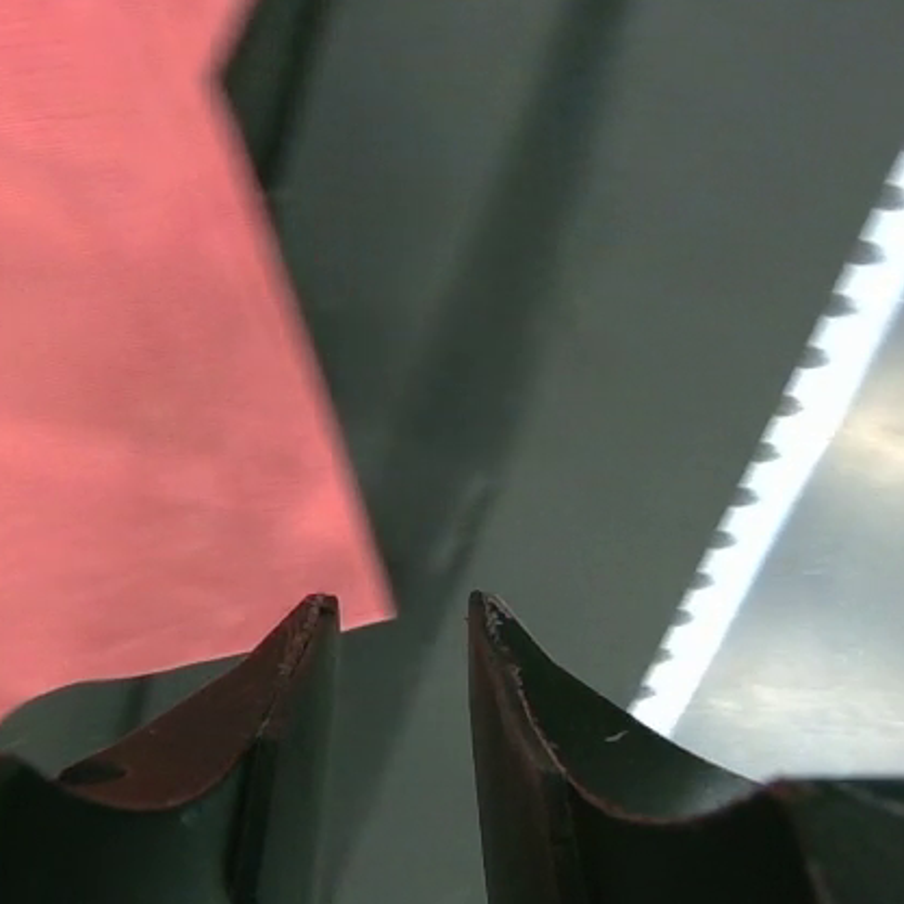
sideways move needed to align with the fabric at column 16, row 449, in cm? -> 7.8 to the left
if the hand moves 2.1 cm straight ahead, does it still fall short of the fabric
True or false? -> True
